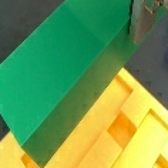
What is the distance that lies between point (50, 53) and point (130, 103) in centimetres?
22.6

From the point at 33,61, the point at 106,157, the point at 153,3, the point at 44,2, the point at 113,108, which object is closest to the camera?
the point at 153,3

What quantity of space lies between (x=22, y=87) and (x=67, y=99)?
2.6cm

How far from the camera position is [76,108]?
5.75 inches

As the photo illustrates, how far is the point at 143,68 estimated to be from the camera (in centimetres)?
42.7

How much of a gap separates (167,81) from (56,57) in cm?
32.6

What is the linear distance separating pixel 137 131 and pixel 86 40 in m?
0.219

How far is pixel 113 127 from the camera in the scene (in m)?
0.351

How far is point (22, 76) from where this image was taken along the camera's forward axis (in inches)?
5.18

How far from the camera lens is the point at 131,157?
31.6cm

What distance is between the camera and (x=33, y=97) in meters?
0.127

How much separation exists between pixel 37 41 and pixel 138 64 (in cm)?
32.2

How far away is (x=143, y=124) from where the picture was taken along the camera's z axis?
0.334 meters

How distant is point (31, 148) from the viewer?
12.7 cm

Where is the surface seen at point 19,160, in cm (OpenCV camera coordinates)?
(-8.7, 7.6, 32.0)

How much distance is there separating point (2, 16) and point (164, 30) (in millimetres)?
324

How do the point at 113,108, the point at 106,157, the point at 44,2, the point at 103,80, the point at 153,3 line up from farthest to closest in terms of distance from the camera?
the point at 44,2 → the point at 113,108 → the point at 106,157 → the point at 103,80 → the point at 153,3

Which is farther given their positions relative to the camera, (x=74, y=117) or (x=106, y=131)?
(x=106, y=131)

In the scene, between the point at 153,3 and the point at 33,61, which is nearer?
the point at 153,3

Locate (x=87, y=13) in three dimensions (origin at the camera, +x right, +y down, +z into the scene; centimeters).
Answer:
(0.2, -3.5, 14.5)

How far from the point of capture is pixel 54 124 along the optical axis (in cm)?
13.5

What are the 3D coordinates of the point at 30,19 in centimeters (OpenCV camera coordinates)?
(-10.1, -9.2, 42.3)
